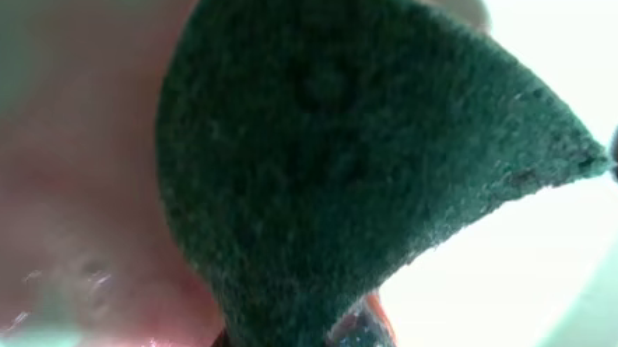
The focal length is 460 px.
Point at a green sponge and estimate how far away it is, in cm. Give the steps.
Pixel: (358, 125)
Edges: (173, 234), (465, 27)
Size in pixels = sqrt((465 - 173)**2 + (234 - 27)**2) = 358 px
Actual size ~ 6.4 cm
Depth = focal length * actual size / size in pixels = 460 * 6.4 / 358 = 8.2 cm
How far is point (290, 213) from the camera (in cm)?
8.2
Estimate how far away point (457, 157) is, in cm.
8.5
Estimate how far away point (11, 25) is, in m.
0.075
